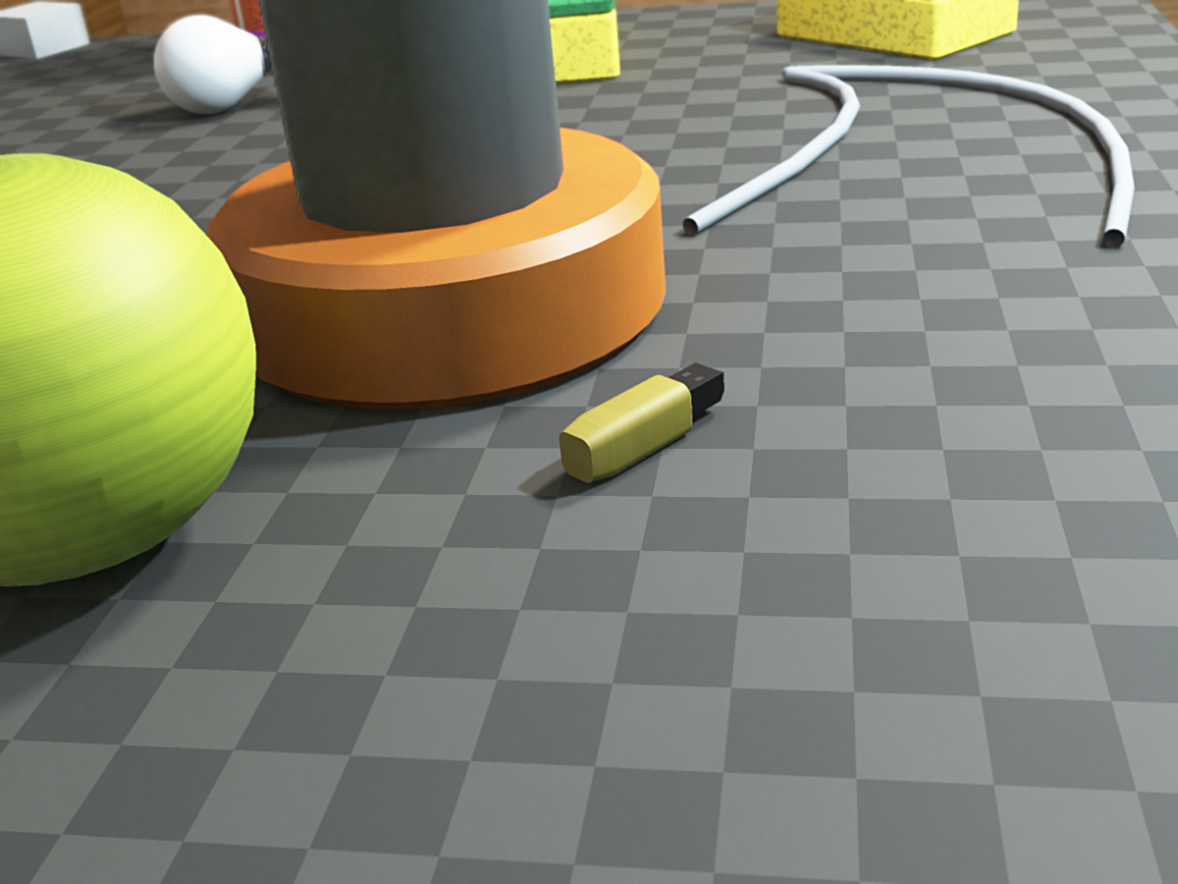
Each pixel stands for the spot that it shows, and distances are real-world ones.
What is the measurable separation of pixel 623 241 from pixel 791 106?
21.3cm

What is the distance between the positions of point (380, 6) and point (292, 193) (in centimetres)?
7.0

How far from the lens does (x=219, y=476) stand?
24.6 cm

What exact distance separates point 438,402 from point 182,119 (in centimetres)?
31.0

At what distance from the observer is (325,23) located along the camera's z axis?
0.922 ft

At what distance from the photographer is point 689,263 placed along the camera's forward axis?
363mm

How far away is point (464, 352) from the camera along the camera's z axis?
290 millimetres

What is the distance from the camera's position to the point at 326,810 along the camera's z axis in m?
0.192

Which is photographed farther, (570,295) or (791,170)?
(791,170)

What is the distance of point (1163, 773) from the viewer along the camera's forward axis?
18.4 centimetres

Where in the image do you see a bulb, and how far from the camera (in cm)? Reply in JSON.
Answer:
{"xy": [209, 64], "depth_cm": 52.7}

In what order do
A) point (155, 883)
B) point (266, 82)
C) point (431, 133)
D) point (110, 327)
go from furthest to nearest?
point (266, 82)
point (431, 133)
point (110, 327)
point (155, 883)

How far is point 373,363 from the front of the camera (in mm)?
292

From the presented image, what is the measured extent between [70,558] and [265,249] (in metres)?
0.096

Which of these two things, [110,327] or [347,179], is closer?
[110,327]

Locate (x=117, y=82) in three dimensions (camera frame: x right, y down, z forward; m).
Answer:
(-0.218, -0.166, 0.617)

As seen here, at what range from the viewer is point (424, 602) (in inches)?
9.24

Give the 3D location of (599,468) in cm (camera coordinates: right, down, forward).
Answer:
(0.2, 0.5, 26.2)
